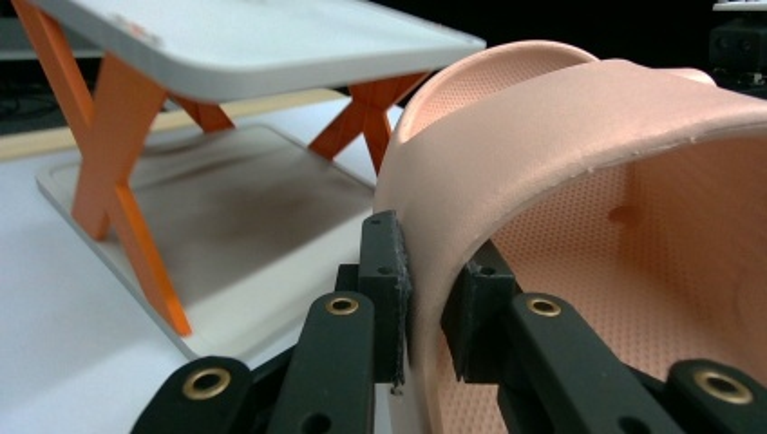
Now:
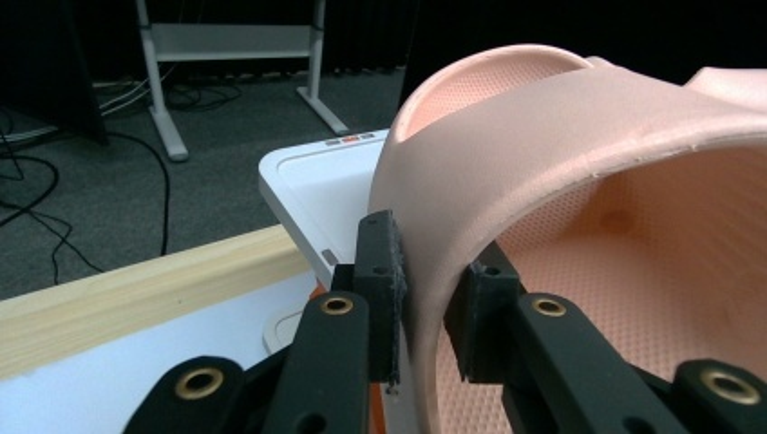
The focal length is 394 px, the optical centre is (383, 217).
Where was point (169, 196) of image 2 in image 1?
out of view
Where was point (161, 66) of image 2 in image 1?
out of view
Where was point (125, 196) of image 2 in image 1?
out of view
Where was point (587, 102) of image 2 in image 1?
moved
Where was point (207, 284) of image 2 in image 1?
out of view
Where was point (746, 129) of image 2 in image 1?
moved
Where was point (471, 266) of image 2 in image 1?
on the gripper
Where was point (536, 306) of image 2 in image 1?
on the gripper
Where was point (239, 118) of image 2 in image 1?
hidden
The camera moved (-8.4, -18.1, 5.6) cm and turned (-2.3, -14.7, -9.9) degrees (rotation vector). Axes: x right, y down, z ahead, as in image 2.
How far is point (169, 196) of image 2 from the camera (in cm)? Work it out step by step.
In image 1: out of view, so can't triangulate
Estimated depth: about 139.1 cm
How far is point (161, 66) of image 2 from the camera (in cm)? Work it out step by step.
In image 1: out of view, so can't triangulate
Estimated depth: about 181.8 cm
